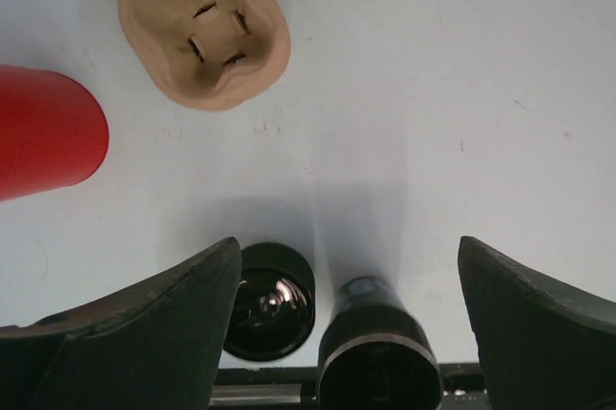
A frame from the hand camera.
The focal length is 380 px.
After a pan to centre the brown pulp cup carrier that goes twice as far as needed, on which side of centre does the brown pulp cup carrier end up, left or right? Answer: Right.
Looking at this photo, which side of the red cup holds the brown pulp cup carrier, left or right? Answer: Right.
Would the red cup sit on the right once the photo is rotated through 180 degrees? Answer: Yes.
